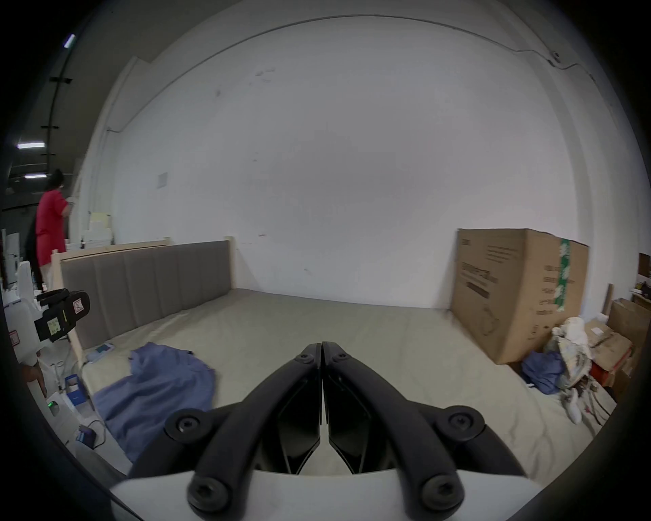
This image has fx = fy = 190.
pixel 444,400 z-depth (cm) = 37.0
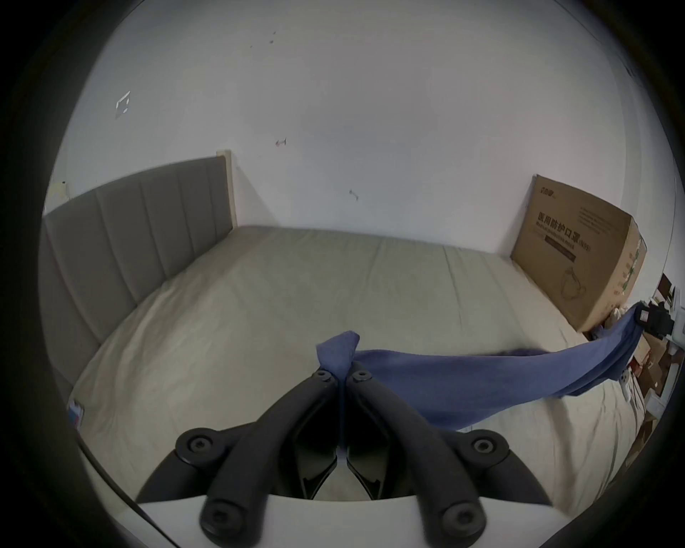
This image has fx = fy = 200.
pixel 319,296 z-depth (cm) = 50.0
